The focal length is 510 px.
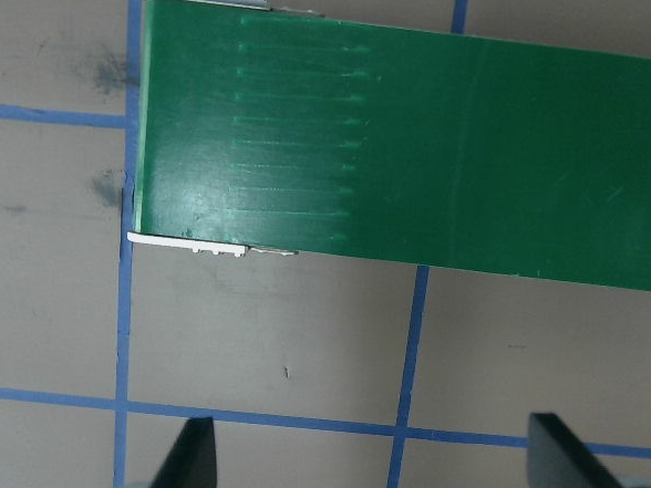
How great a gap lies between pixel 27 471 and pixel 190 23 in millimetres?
406

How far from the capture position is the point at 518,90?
0.322m

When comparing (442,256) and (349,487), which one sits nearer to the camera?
(442,256)

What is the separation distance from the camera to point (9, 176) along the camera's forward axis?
406mm

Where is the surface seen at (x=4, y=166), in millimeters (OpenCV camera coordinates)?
(-253, -61, 405)

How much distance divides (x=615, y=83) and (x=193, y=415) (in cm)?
40.6

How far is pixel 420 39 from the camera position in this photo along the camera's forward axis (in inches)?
12.48

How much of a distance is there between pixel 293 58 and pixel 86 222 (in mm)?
219

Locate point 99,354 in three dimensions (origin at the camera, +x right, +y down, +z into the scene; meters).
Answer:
(-0.190, 0.093, 0.433)

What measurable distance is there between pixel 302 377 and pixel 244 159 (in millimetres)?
200

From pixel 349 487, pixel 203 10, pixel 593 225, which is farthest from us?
pixel 349 487

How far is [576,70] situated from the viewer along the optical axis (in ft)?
1.045

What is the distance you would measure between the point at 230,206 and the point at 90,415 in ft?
0.810

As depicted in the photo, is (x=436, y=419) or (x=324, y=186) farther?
(x=436, y=419)

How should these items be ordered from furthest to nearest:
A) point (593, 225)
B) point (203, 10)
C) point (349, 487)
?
point (349, 487) > point (593, 225) > point (203, 10)

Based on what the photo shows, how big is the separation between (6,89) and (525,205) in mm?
393

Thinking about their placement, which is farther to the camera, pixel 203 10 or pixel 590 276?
pixel 590 276

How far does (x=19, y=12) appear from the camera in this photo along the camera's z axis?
0.384m

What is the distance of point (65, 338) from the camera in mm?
431

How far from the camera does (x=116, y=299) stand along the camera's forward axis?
1.391 ft

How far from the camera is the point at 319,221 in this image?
0.337 m

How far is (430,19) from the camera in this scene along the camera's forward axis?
0.381 metres

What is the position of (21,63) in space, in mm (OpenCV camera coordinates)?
(-232, -138, 390)
